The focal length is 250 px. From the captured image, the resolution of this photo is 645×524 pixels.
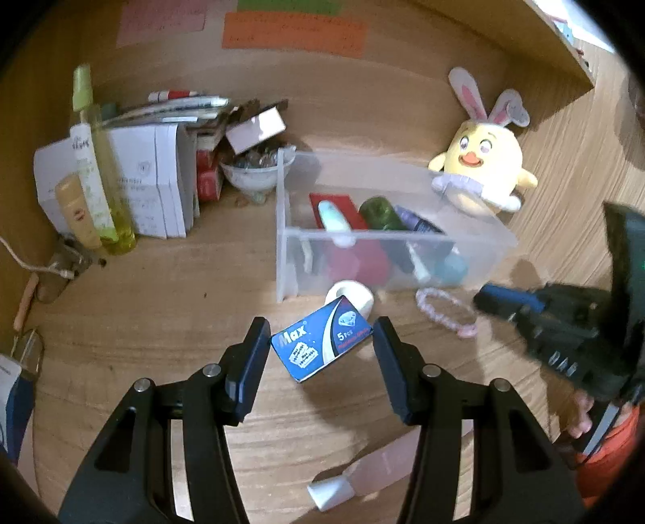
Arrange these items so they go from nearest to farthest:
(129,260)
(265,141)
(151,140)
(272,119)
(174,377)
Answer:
1. (174,377)
2. (151,140)
3. (129,260)
4. (272,119)
5. (265,141)

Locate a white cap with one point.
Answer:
(331, 493)

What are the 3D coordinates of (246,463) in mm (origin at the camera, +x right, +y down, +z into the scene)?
(-49, 132, 115)

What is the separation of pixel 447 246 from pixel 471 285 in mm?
105

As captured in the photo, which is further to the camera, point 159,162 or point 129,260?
point 129,260

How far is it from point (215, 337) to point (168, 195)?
0.15 metres

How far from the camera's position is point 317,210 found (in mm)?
271

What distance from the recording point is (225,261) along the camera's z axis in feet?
0.79

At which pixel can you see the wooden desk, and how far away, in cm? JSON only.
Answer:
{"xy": [161, 315], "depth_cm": 18.3}

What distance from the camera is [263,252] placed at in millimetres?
258

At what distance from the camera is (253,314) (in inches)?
7.95

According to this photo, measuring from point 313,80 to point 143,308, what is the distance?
0.37m

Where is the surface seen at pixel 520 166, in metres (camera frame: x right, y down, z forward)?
(0.339, -0.161, 0.298)

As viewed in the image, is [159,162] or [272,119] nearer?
[159,162]

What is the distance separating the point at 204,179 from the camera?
10.67 inches

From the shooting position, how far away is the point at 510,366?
0.18 meters

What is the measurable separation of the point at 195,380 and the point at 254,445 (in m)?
0.10

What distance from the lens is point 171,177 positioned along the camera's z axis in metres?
0.20

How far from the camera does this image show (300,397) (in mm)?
157
